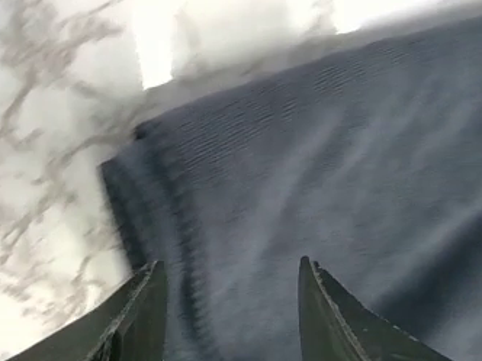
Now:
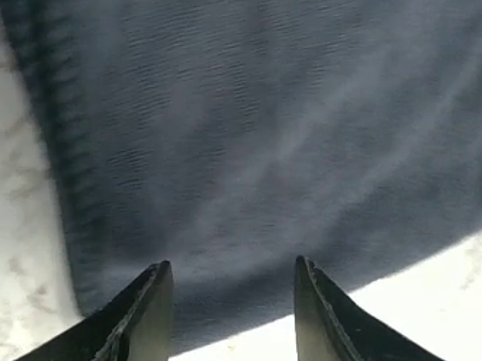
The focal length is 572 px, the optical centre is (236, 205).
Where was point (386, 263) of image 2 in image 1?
out of view
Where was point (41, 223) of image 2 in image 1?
hidden
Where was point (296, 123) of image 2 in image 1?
hidden
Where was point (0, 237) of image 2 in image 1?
hidden
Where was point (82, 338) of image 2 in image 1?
on the gripper
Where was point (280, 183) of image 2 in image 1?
hidden
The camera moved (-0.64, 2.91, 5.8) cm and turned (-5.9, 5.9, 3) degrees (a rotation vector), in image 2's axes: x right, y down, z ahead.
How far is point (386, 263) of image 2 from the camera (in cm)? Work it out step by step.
Same point in image 1: out of view, so can't triangulate
Depth by eye ≈ 22.3 cm
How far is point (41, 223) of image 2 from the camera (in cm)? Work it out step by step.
Same point in image 1: hidden, so can't triangulate
Depth by eye ≈ 15.4 cm
